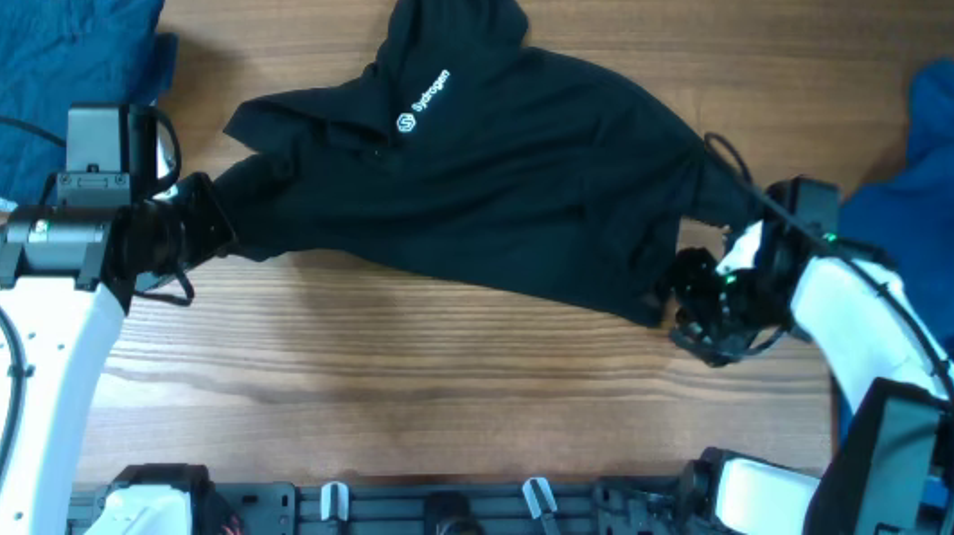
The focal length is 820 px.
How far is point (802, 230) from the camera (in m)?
0.648
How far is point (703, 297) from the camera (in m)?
0.786
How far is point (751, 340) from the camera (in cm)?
80.6
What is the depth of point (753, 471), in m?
0.642
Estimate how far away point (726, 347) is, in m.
0.791
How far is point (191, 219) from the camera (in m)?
0.670
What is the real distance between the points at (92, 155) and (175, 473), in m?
0.295
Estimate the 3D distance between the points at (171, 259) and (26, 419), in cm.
21.4
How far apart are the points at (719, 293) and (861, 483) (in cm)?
33.7
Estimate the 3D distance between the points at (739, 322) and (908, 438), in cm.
32.2
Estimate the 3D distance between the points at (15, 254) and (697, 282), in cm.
59.7
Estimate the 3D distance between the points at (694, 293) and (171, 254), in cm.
48.4
